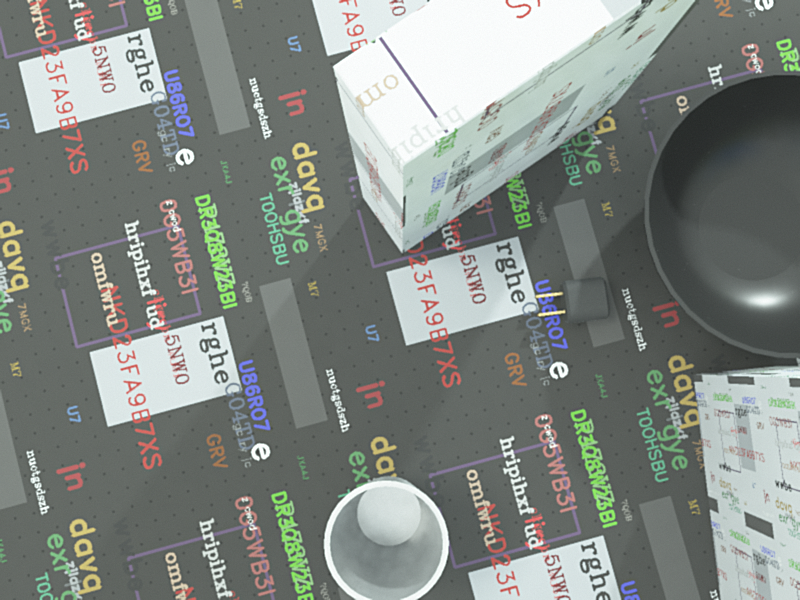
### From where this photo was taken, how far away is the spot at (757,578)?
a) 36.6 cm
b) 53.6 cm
b

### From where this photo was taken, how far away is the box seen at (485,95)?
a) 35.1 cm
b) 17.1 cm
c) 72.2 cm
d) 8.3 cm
a

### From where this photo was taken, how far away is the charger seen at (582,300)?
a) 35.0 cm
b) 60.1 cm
b

